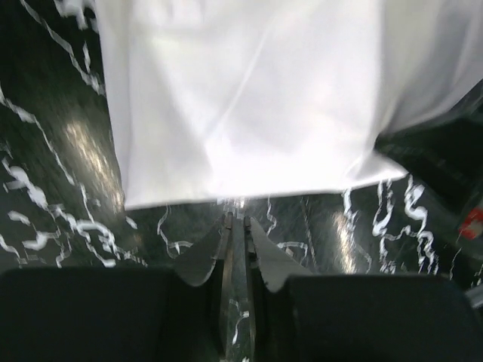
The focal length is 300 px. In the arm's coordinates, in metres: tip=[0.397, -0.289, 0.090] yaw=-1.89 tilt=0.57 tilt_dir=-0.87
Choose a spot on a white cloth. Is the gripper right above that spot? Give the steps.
White cloth: pixel (247, 98)
Spot straight below the gripper: (210, 176)
Error right in the image ≈ 0.022 m
Error up in the image ≈ 0.055 m
Image right, in the arm's axes = (cos(yaw), sin(yaw)) = (cos(-1.89), sin(-1.89)) = (-0.314, -0.949)
Image up, in the arm's axes = (-sin(yaw), cos(yaw)) = (0.949, -0.314)
Move = error right × image right + error up × image up = 0.022 × (-0.314, -0.949) + 0.055 × (0.949, -0.314) = (0.045, -0.038) m
Goal = tip + move = (0.397, -0.289) + (0.045, -0.038) = (0.442, -0.327) m
Distance to move = √(0.045² + (-0.038)²) = 0.059 m
Lined up (within 0.02 m)? 0.059 ≥ 0.02, so no
